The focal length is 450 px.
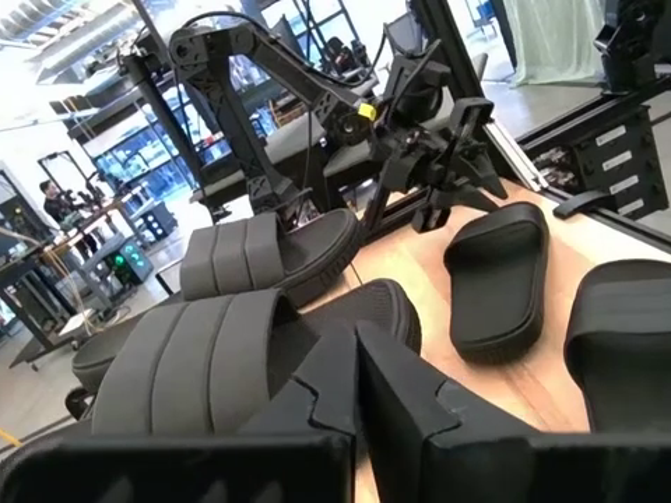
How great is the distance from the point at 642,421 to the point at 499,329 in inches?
5.36

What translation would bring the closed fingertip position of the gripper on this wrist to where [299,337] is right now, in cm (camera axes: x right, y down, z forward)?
(-2.2, 2.4, 12.3)

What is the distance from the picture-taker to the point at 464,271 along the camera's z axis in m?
0.497

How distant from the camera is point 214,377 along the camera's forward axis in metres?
0.184

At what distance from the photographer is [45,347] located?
4400 millimetres

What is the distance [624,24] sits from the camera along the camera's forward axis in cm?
68.6

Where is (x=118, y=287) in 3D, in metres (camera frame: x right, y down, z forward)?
(-2.487, 0.407, 5.016)

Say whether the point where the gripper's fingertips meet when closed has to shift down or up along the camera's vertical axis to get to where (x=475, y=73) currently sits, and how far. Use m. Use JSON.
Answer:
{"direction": "up", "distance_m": 0.289}

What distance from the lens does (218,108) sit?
66.1 cm

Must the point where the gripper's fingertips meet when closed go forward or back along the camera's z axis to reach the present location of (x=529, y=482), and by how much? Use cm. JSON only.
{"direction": "back", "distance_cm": 7.2}

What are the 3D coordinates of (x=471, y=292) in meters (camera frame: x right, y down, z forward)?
(0.135, 0.041, 0.461)

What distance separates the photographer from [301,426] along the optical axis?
58 mm

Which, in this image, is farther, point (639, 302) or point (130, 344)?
point (639, 302)

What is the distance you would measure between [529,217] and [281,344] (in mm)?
356

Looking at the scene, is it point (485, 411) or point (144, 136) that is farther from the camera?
point (144, 136)

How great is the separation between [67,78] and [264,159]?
5.534 metres

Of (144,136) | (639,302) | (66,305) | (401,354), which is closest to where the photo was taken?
(401,354)

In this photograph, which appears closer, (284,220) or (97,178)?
(284,220)

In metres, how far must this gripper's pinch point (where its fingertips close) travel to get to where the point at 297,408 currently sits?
0.047

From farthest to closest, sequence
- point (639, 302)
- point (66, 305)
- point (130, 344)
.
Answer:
point (66, 305), point (639, 302), point (130, 344)

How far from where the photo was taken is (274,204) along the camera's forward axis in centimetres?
73.1

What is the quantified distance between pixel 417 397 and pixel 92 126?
19.723ft

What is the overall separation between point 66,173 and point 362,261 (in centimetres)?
544.6

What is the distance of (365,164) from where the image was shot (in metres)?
1.023

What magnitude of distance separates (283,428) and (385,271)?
604mm

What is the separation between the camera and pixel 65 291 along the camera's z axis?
182.31 inches

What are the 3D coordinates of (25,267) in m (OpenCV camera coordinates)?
(-3.080, 0.159, 4.291)
